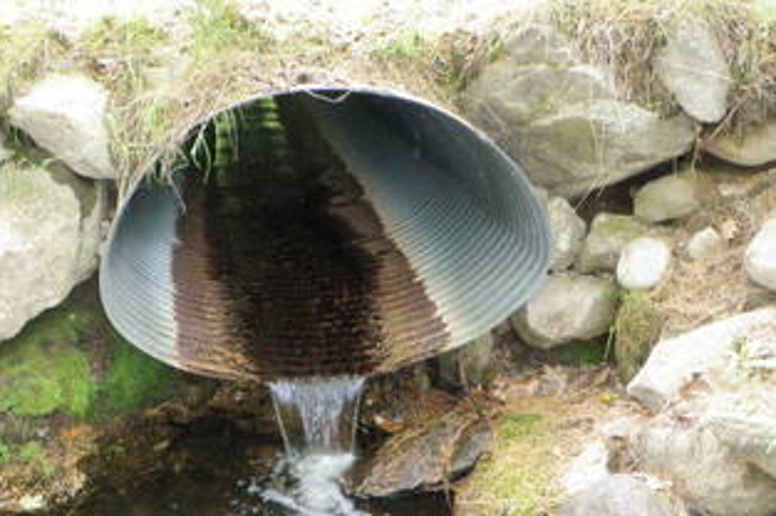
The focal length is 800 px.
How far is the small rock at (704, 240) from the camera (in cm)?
308.0
